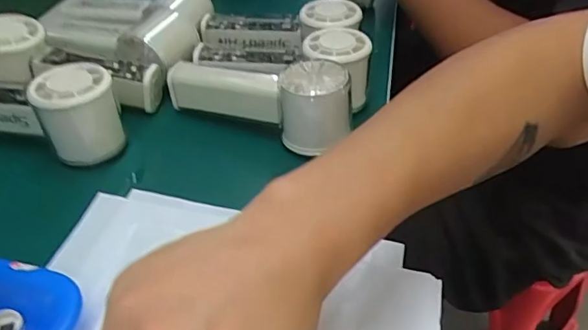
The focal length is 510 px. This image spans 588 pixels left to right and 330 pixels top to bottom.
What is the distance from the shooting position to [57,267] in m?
0.332

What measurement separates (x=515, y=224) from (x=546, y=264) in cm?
7.7

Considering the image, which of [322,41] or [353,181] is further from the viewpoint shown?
[322,41]

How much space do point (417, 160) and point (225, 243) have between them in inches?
3.91

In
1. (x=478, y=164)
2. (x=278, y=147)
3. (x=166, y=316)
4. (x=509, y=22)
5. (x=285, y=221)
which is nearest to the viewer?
(x=166, y=316)

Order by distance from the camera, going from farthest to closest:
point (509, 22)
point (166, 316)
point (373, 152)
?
point (509, 22)
point (373, 152)
point (166, 316)

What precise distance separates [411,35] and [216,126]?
0.257 m

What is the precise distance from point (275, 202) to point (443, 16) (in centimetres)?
38.4

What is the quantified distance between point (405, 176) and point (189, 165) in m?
0.227

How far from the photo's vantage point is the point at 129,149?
0.421 meters

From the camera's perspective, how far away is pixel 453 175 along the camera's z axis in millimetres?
264

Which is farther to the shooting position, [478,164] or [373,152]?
[478,164]

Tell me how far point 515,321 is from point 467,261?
1.067ft

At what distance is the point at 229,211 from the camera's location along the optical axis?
1.163 feet

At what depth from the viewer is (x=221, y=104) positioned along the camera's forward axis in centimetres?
41.5

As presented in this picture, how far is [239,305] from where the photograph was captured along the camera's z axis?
0.601 ft

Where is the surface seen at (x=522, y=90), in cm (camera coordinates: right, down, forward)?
(11.7, -3.8, 25.9)

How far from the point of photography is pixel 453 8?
0.511 metres

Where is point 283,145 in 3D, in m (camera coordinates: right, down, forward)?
(-0.008, -0.016, 0.404)

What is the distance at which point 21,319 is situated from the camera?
0.921ft

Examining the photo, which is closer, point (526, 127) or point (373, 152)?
point (373, 152)

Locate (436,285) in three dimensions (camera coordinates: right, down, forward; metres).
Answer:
(0.087, 0.073, 0.309)

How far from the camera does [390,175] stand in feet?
0.775
